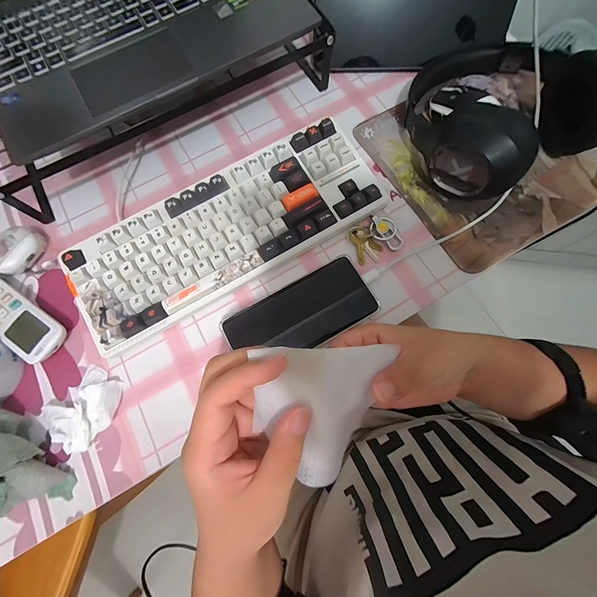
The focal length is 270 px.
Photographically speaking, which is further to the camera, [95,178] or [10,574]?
[10,574]

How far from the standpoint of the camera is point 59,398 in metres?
0.290

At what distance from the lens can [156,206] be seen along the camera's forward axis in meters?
0.308

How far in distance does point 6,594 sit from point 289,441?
0.778 metres

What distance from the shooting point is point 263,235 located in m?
0.299

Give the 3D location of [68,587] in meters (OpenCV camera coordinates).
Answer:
(-0.444, 0.558, 0.520)

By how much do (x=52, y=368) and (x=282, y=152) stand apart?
357 millimetres

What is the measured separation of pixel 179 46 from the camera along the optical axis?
304mm

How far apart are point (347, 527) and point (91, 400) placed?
29.9cm

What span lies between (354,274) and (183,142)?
0.975 ft

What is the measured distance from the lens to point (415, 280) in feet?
1.016

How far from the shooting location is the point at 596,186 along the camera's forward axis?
0.317 meters

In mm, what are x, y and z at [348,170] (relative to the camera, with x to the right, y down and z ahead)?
(59, -151, 318)

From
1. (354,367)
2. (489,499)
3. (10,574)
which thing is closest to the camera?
(354,367)

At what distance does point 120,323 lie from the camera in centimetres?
28.1

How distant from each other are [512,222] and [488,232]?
0.102 feet

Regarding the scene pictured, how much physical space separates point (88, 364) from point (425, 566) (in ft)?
1.217

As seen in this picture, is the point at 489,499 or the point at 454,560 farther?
the point at 489,499

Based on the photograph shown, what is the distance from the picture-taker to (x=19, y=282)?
0.328 meters

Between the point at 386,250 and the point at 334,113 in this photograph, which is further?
the point at 334,113

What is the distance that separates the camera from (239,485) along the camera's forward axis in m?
0.165

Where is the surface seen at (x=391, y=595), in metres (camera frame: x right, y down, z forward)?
(0.071, 0.226, 0.206)

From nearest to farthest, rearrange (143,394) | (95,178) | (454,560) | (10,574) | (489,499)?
(454,560) → (489,499) → (143,394) → (95,178) → (10,574)
